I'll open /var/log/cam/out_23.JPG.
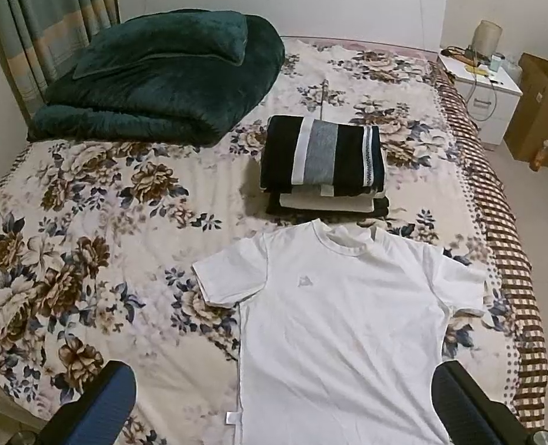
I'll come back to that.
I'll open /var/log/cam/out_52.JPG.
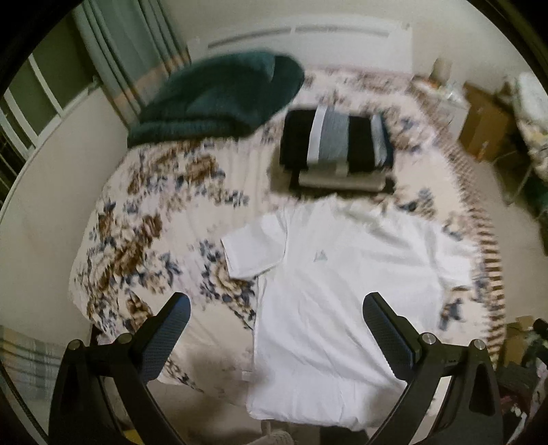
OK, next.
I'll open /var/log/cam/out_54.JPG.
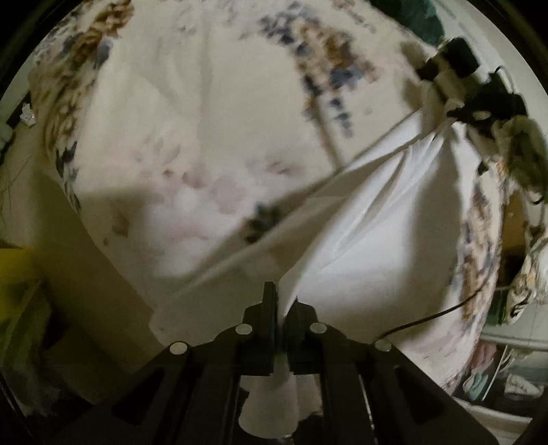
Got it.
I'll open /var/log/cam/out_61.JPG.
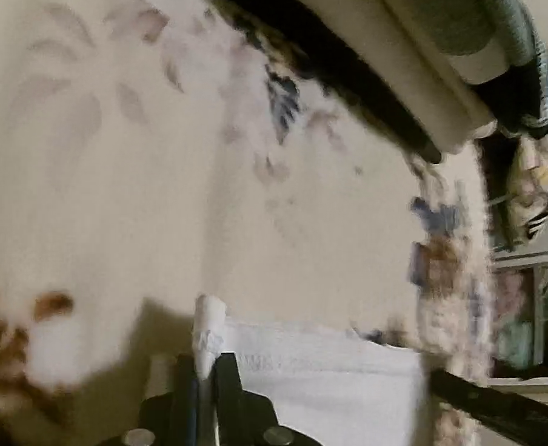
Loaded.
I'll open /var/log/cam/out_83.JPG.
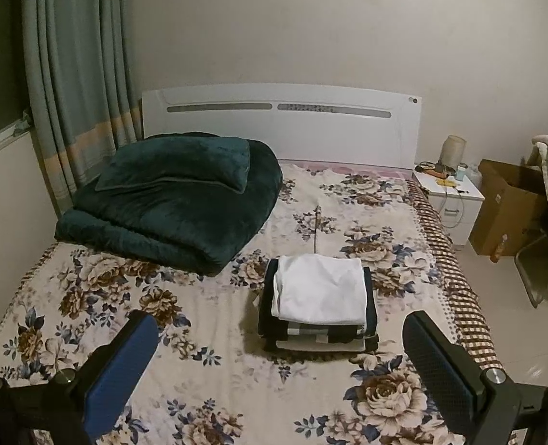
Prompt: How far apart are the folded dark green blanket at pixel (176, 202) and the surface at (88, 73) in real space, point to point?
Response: about 108.2 cm

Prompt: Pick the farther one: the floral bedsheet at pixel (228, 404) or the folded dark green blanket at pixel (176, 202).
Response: the folded dark green blanket

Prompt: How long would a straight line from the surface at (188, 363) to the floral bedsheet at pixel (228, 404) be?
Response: about 17.0 cm

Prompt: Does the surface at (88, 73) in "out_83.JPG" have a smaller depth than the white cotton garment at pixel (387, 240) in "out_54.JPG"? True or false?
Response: false

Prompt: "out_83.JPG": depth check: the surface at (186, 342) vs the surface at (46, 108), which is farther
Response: the surface at (46, 108)

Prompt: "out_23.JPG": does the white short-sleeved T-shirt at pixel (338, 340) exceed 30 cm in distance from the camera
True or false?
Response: true

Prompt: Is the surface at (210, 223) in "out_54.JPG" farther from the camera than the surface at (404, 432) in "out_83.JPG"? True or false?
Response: false

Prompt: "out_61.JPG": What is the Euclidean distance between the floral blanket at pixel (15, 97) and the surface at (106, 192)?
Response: about 4.9 cm

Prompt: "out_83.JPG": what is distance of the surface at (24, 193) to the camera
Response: about 107.9 cm

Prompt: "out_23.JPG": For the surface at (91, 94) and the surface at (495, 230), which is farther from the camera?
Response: the surface at (91, 94)

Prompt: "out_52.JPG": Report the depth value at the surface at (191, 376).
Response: about 41.3 cm

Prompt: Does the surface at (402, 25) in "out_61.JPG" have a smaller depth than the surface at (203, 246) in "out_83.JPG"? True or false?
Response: true

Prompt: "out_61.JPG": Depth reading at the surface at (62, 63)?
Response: about 11.5 cm

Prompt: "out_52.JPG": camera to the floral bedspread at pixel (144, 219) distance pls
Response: about 68.8 cm

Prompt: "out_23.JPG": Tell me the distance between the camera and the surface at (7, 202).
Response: about 98.9 cm

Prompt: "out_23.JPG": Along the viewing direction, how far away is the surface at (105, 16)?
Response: about 174.4 cm

